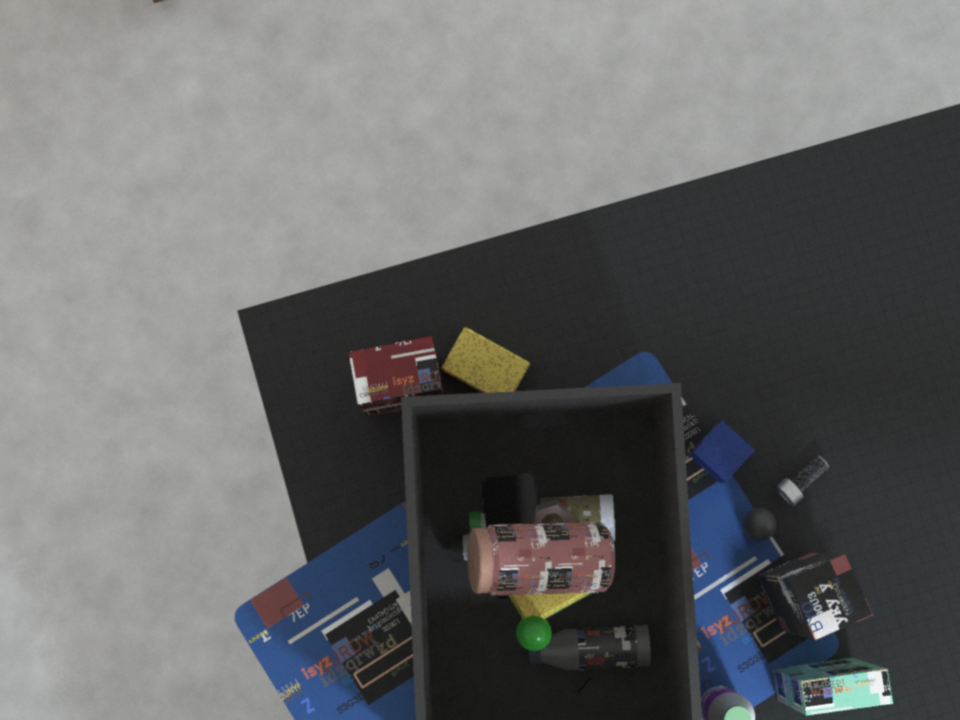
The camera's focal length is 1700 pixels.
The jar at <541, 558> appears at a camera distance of 1.80 m.
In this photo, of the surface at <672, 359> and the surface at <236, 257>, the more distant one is the surface at <236, 257>.
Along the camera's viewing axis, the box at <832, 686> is 1.83 m out.
